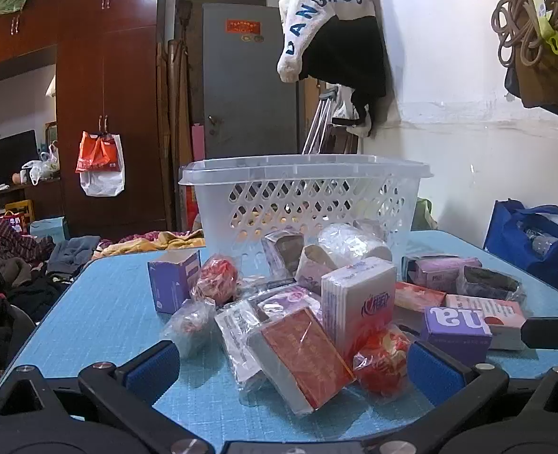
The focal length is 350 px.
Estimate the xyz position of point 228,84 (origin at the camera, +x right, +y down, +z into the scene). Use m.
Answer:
(-0.409, -1.148, 2.668)

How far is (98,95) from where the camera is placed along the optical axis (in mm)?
2169

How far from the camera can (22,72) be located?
7.430ft

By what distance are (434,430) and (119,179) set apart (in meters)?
2.544

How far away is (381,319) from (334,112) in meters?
1.555

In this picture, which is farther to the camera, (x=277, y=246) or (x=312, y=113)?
(x=312, y=113)

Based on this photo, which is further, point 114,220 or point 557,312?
point 114,220

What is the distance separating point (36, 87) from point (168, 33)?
4.102 ft

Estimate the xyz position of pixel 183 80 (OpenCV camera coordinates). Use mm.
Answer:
(-775, -1200, 2633)

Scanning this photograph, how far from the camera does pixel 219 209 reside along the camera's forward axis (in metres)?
0.364

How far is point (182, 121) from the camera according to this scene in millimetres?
2665

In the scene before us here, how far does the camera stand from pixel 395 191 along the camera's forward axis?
0.390 m

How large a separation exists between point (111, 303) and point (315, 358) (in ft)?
0.841

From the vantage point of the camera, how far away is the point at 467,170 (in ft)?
3.315

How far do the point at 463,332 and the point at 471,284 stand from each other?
9.9 centimetres

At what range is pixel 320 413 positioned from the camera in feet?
0.654

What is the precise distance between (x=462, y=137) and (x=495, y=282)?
89.0 centimetres

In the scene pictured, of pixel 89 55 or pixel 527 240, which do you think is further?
pixel 89 55

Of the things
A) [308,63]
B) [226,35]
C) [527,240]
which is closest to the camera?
[527,240]

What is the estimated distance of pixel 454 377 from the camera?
0.314ft

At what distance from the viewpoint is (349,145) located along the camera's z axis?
1768mm

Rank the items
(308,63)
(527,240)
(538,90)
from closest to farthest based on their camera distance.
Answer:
(538,90) → (527,240) → (308,63)

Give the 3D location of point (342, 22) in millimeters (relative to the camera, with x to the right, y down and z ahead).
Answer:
(265, -900, 1344)
